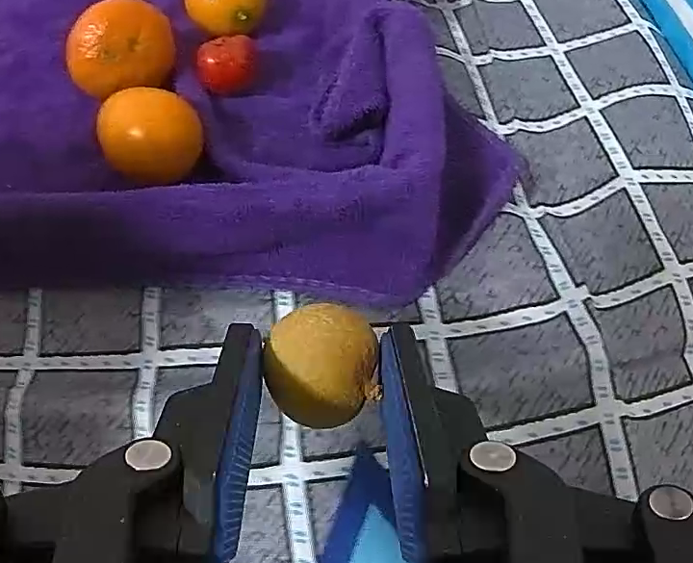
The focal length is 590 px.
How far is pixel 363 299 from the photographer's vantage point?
0.172m

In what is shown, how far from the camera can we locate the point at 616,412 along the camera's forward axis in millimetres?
149

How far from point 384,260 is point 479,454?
8.6 cm

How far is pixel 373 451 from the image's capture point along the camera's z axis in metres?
0.152

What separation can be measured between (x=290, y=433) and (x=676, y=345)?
0.114 meters

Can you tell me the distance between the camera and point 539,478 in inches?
3.08

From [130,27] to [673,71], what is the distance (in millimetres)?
215

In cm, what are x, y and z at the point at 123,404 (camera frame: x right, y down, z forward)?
(-6.3, 3.7, 16.1)

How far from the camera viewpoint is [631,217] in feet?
0.589

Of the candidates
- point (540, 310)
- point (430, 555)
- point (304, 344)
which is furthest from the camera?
point (540, 310)

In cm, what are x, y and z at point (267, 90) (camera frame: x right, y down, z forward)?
(-3.0, -7.1, 21.2)

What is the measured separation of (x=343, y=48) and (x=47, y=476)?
0.176 meters

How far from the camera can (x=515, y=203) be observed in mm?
191

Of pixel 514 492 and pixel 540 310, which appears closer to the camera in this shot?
pixel 514 492

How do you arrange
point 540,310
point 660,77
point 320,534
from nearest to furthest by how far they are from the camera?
point 320,534
point 540,310
point 660,77

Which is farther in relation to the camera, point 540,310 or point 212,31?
point 212,31

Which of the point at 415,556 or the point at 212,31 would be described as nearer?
the point at 415,556

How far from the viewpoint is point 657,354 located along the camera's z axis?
0.156 metres

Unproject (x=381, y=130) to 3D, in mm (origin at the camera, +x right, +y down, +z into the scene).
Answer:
(12, -48, 187)

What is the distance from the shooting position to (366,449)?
152mm

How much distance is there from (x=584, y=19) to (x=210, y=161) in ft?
0.570

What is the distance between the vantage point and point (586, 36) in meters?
0.225

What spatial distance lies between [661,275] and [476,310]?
0.061 meters
